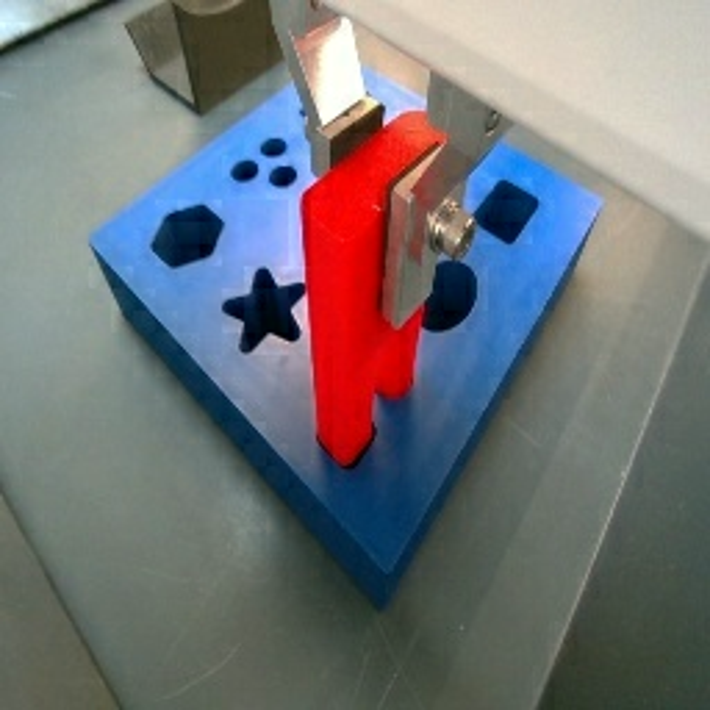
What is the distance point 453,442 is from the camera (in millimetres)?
197

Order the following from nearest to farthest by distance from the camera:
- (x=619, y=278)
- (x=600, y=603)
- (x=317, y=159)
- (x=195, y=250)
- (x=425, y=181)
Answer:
(x=425, y=181), (x=317, y=159), (x=600, y=603), (x=195, y=250), (x=619, y=278)

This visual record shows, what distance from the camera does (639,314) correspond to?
0.295 m

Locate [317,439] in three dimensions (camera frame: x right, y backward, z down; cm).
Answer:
(-1.3, -19.6, 2.7)

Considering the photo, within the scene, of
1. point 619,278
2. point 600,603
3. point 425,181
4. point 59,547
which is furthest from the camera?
point 619,278

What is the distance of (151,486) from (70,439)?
0.191 feet

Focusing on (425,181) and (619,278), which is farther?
(619,278)

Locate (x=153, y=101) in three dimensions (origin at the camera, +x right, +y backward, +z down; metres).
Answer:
(-0.188, -0.421, -0.189)

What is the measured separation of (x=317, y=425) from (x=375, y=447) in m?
0.028

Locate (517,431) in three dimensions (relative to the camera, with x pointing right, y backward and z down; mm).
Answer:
(100, -254, 32)

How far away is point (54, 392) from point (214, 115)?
0.242 meters

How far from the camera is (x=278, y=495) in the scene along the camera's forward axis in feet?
0.771

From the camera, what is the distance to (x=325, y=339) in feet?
0.476

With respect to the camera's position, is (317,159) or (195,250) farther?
(195,250)

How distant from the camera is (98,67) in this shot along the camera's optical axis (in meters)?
0.450

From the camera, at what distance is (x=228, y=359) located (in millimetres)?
218

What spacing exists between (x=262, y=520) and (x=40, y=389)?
6.29 inches

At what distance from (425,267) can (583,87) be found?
2.83 inches

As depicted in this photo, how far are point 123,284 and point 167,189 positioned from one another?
0.194ft

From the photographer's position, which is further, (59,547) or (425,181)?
(59,547)

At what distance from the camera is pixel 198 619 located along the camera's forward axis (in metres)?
0.209

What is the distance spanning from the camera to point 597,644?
185mm

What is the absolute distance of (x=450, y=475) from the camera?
0.656ft
